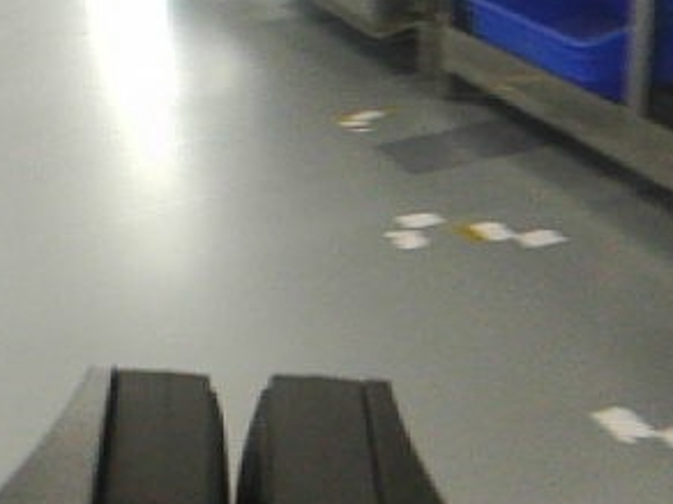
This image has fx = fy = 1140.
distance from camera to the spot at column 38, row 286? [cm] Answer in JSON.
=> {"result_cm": 192}
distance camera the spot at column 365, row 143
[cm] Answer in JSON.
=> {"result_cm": 241}
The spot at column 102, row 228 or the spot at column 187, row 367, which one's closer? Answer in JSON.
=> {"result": "spot at column 187, row 367"}
